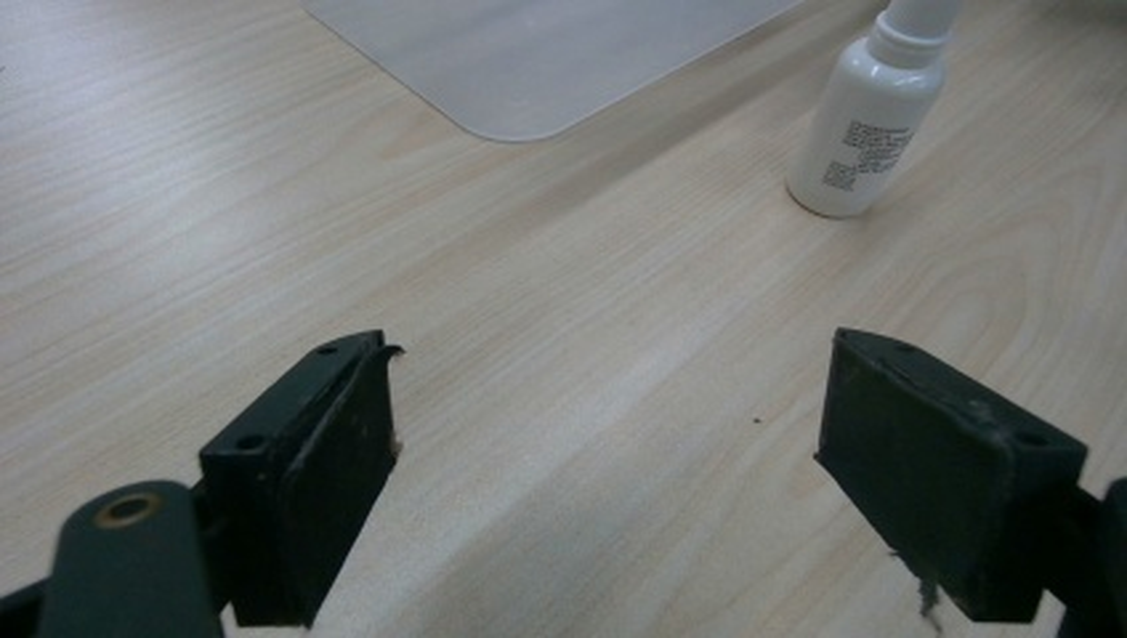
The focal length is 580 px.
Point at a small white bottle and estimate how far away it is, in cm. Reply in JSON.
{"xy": [886, 81], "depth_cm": 16.7}
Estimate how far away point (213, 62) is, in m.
0.247
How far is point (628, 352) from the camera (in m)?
0.169
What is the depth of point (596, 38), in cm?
27.1
